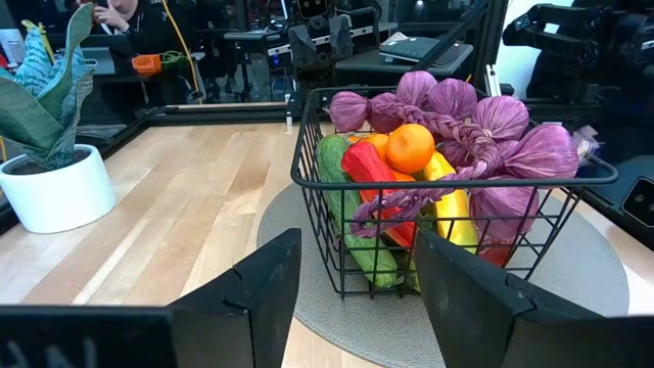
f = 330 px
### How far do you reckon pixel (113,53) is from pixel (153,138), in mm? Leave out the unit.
1418

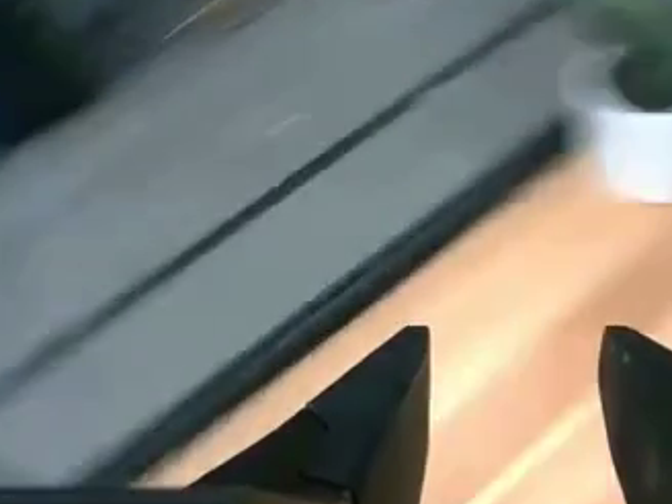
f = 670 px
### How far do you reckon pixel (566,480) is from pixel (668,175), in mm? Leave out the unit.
192

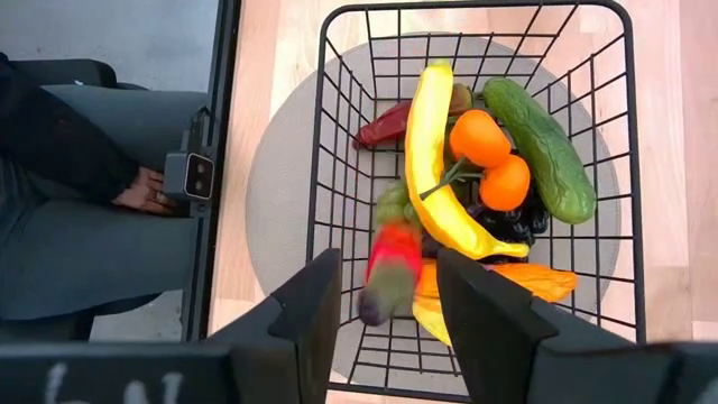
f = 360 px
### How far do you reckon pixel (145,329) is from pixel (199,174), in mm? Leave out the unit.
995

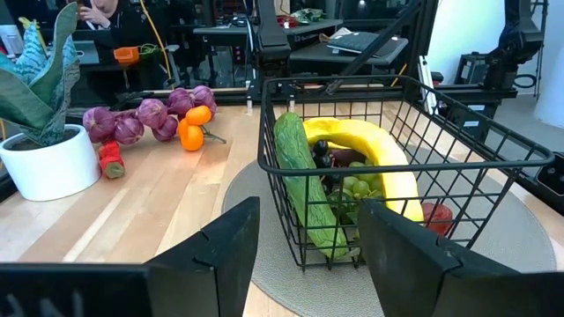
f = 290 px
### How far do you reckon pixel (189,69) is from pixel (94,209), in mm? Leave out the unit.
3052

